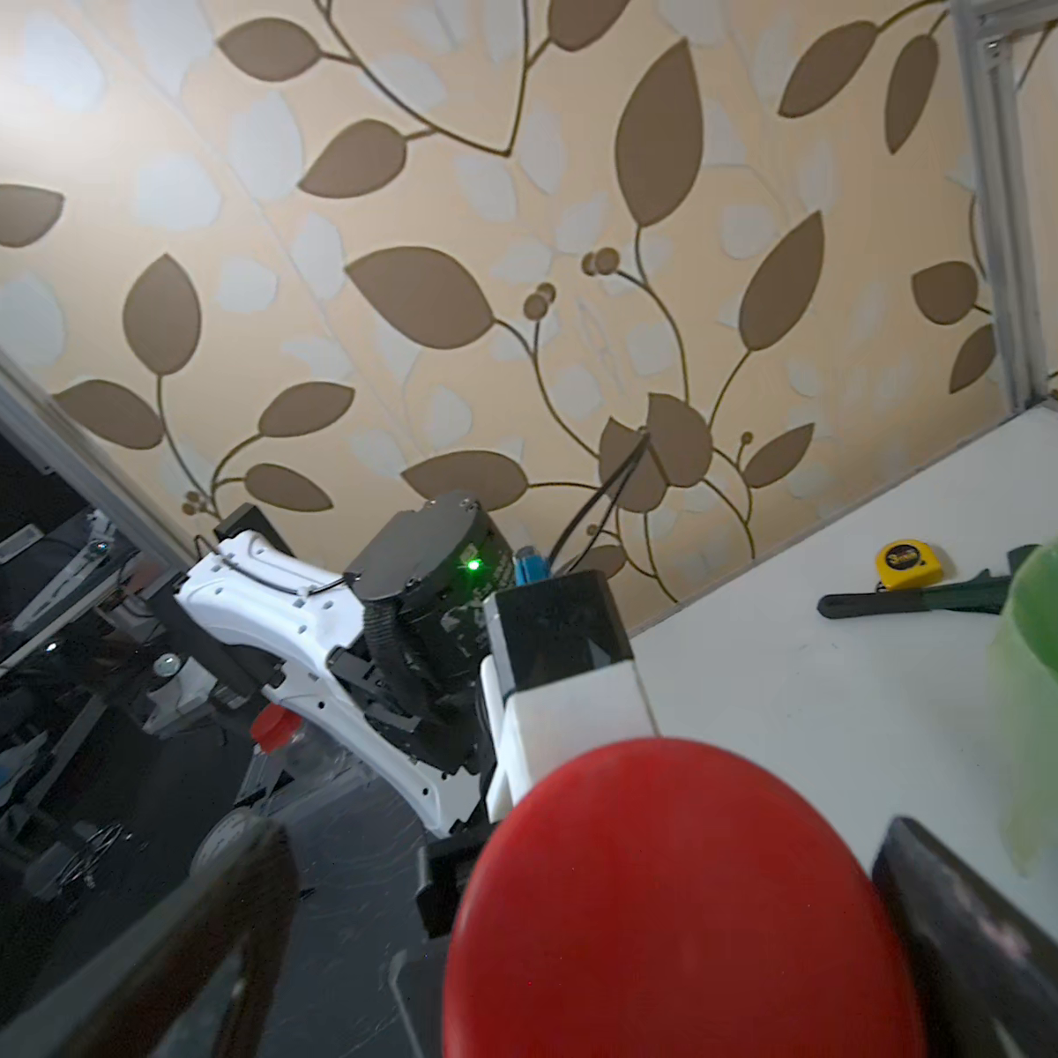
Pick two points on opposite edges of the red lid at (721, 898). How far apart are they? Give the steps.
True span ≈ 5.7 cm
Opposite edges: (464, 898), (877, 898)
Span in the image = 877 − 464 = 413 px
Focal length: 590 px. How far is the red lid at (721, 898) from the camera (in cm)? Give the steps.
Distance = focal length × true span / span in the image = 590 × 5.7 / 413 = 8.1 cm
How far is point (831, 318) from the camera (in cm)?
72.4
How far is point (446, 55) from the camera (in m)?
0.57
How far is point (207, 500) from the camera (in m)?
0.73
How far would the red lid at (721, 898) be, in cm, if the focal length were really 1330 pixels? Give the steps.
Distance = focal length × true span / span in the image = 1330 × 5.7 / 413 = 18.4 cm
